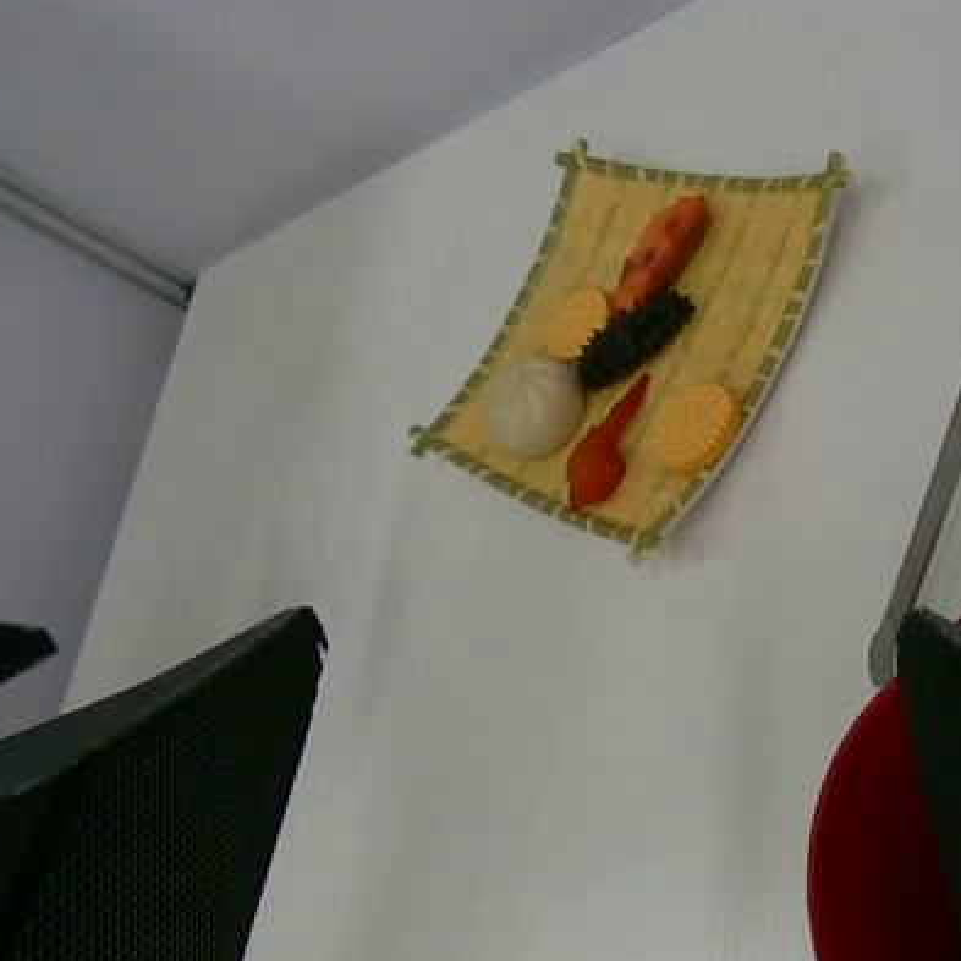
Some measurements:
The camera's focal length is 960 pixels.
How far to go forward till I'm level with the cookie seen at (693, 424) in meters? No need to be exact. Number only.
0.24
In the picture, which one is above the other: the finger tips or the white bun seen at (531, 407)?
The white bun seen at (531, 407)
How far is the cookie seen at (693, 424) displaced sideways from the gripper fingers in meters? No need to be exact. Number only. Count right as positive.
+0.04
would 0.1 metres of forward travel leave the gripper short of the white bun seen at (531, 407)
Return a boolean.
True
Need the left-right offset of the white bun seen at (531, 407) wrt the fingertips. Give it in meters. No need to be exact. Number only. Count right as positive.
-0.05
